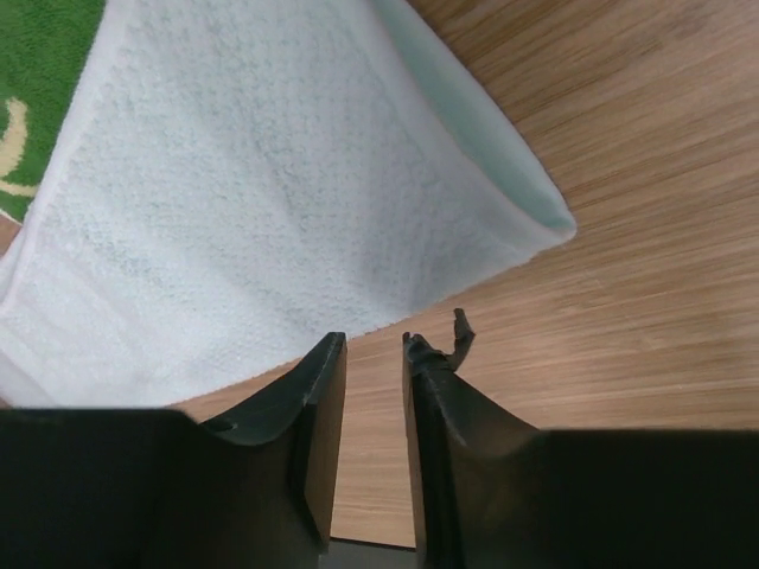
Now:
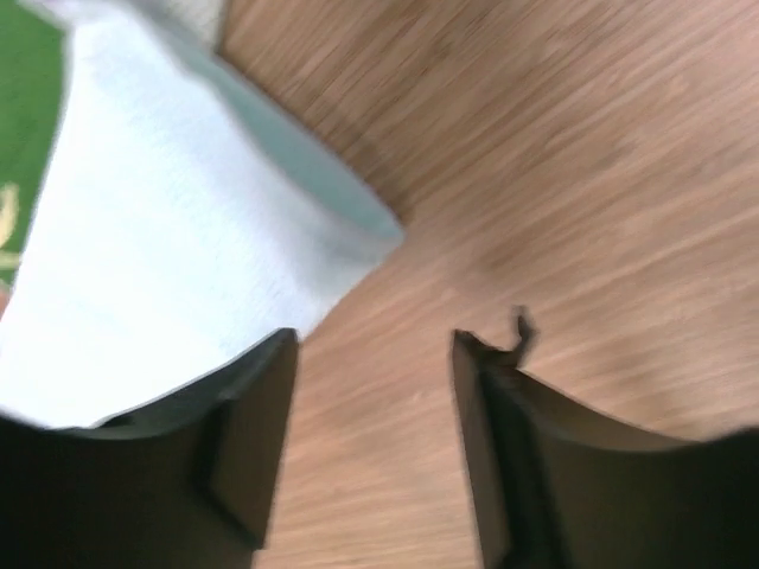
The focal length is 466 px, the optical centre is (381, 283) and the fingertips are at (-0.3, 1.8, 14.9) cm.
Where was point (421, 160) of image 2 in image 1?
[603, 159]
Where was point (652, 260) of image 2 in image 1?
out of view
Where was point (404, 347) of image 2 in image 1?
[492, 352]
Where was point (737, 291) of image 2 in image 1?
out of view
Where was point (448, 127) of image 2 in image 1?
[656, 127]
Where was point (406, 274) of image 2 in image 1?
[525, 283]
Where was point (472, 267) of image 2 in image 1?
[611, 289]
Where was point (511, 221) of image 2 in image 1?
[692, 249]
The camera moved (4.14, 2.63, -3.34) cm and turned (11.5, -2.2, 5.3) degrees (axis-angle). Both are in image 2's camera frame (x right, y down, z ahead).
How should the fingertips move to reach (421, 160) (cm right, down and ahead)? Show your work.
In image 1: (603, 159)
Lens distortion: small
Corrected for the turn = (603, 159) rotated by (-11.5, 2.2, -5.3) degrees = (609, 234)
Disparity in x = 609 - 421 = 188 px
Pixels from centre = 609 - 381 = 228 px
Depth = (focal length · move right - pixels from centre · move ahead) / disparity = (466 · 4.14 - 228 · (-3.34)) / 188 = (1929.24 - (-761.52)) / 188 = 2690.76 / 188 = 14.3 cm
Right of the camera = (x - centre x) · depth / focal length = (421 - 381) · 14.3 / 466 = 1.2 cm
Down from the camera = (y - centre y) · depth / focal length = (160 - 283) · 14.3 / 466 = -3.8 cm
From the fingertips = (right, down, depth) - fingertips = (1.2, -3.8, 14.3) - (-0.3, 1.8, 14.9) = (1.5, -5.6, -0.6) cm
Between the fingers? no
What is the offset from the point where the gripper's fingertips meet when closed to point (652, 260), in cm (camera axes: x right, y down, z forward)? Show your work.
In image 1: out of view, so can't triangulate
Estimated depth ≈ 13.9 cm
Right of the camera = (x - centre x) · depth / focal length = (652 - 381) · 13.9 / 466 = 8.1 cm
Down from the camera = (y - centre y) · depth / focal length = (260 - 283) · 13.9 / 466 = -0.7 cm
From the fingertips = (right, down, depth) - fingertips = (8.1, -0.7, 13.9) - (-0.3, 1.8, 14.9) = (8.4, -2.5, -1.0) cm
Between the fingers? no
